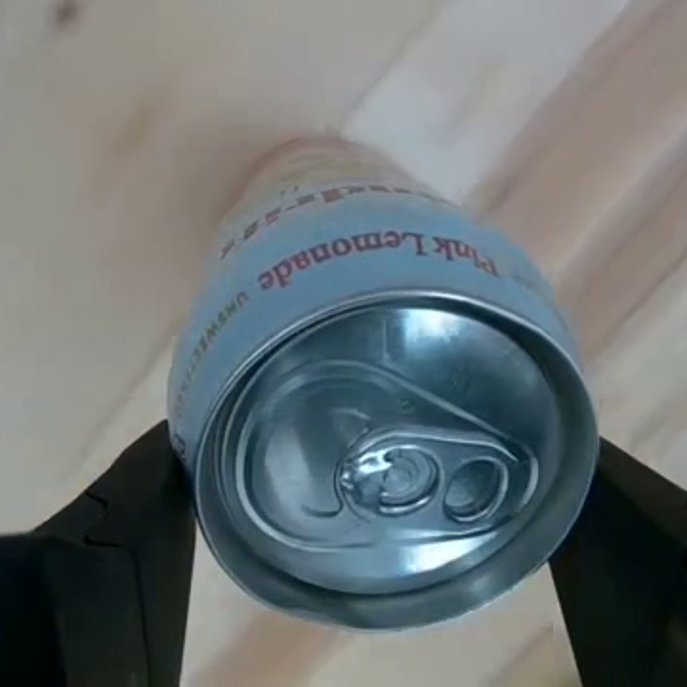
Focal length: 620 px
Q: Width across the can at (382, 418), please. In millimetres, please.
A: 60
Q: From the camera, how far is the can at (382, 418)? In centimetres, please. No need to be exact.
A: 8
